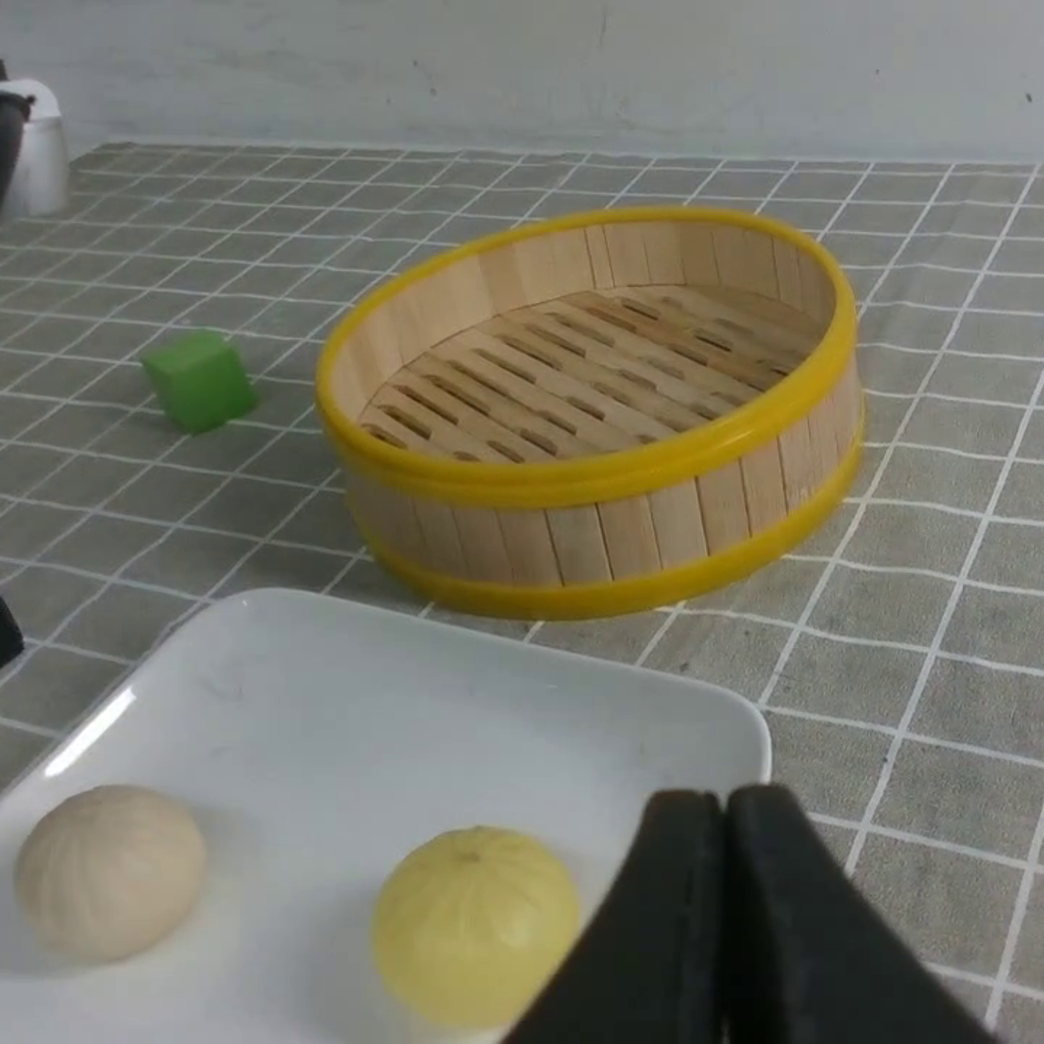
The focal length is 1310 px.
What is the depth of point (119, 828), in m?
0.384
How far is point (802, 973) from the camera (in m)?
0.083
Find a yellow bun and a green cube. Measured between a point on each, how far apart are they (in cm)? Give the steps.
Yellow bun: pixel (474, 920), depth ≈ 33.6 cm
Green cube: pixel (200, 379), depth ≈ 63.1 cm
Gap across the image ≈ 24.7 cm
Depth gap = 63.1 - 33.6 = 29.5 cm
Straight-line distance = √(gap across the image² + depth gap²) = √(24.7² + 29.5²) = 38.5 cm
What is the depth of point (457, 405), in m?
0.578
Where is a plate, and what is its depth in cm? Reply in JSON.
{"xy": [363, 682], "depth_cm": 47.0}
